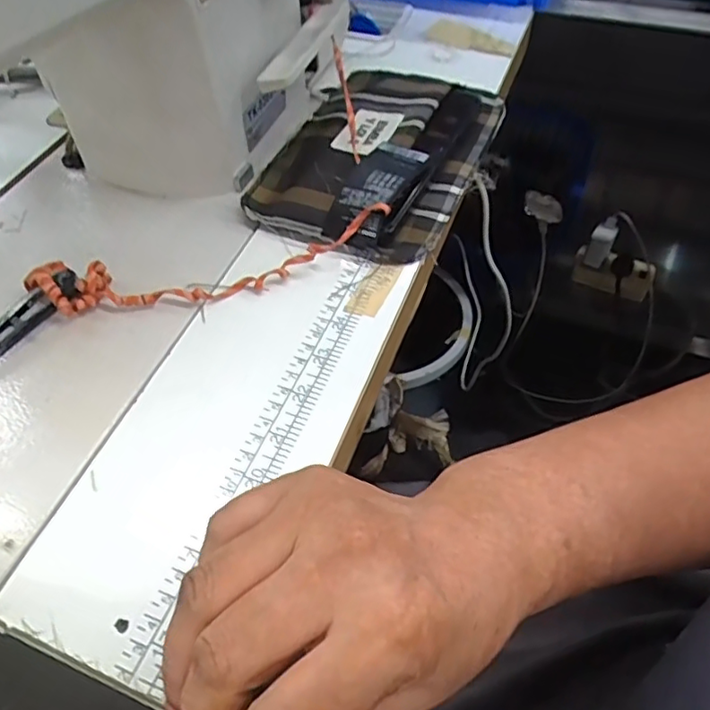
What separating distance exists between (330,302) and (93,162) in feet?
0.66

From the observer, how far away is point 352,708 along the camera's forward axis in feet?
0.52

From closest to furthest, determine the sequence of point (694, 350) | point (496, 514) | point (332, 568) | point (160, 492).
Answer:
point (332, 568) → point (496, 514) → point (160, 492) → point (694, 350)

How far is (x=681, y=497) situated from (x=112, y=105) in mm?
371

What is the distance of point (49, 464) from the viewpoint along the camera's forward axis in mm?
288

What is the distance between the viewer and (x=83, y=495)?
0.28 meters

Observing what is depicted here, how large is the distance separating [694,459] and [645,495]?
34mm

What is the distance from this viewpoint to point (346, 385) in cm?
31.0

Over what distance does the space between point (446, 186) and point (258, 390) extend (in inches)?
7.47

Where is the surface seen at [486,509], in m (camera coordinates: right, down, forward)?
(0.050, 0.058, 0.229)

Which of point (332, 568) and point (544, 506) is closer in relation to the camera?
point (332, 568)

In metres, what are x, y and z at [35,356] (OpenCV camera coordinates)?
(-0.171, 0.001, 0.325)

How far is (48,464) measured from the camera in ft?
0.94

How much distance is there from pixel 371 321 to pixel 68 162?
0.26 m

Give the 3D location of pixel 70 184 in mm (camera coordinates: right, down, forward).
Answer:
(-197, -118, 420)

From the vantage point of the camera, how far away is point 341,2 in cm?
44.7

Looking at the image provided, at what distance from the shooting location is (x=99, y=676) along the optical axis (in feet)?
0.70

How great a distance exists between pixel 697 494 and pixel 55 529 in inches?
10.96

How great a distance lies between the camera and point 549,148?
1108 millimetres

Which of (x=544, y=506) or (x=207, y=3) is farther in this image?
(x=207, y=3)

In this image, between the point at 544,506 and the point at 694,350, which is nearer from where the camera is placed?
the point at 544,506

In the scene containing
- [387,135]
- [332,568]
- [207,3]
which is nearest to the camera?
[332,568]

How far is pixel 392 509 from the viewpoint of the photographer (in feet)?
0.68
